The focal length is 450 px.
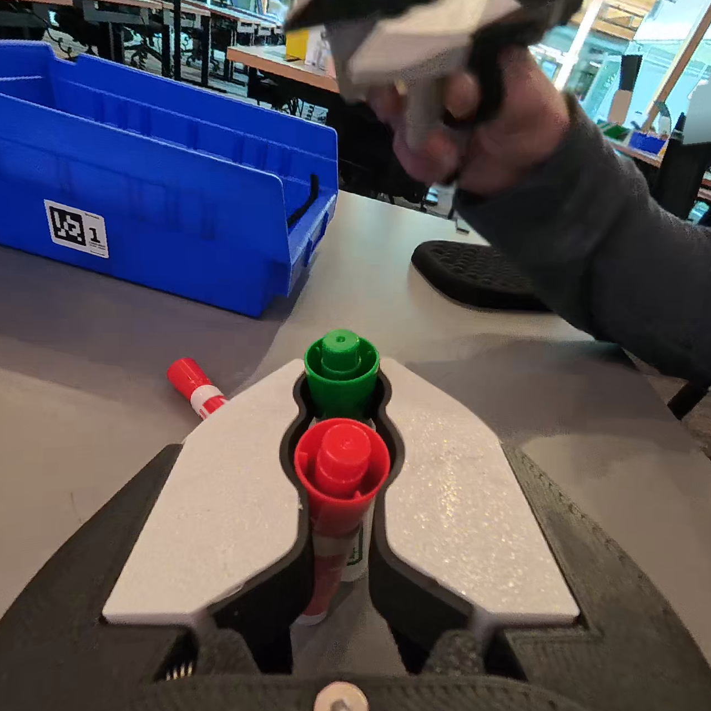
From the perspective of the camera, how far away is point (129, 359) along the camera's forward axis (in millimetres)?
263

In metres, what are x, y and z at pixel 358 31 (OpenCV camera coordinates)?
(0.001, -0.168, 0.257)

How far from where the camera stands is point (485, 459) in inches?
3.45

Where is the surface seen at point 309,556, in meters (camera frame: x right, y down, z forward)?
(-0.008, 0.034, 0.071)

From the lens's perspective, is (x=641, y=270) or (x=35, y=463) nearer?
(x=35, y=463)

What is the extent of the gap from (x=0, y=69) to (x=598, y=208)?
1.603 feet

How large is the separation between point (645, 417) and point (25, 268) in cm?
47.7

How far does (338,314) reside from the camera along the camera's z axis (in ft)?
1.228

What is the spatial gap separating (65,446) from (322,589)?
149 millimetres

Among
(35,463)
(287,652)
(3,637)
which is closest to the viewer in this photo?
(3,637)

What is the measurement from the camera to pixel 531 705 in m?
0.047

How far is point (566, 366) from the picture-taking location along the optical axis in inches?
15.75

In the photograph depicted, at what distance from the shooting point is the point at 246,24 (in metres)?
5.300

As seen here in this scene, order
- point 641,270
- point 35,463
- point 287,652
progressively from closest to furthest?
point 287,652, point 35,463, point 641,270

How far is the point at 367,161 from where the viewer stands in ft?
6.328

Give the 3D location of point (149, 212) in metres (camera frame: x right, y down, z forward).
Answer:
(-0.132, -0.089, 0.294)

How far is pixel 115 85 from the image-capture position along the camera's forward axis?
0.445 metres

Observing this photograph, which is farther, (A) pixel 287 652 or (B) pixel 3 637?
(A) pixel 287 652

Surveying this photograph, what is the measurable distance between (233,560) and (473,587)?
0.120 feet

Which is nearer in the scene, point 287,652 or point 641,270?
point 287,652

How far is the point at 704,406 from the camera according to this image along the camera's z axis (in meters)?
2.179

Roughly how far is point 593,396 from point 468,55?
0.877ft

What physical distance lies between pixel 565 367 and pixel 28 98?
536 millimetres
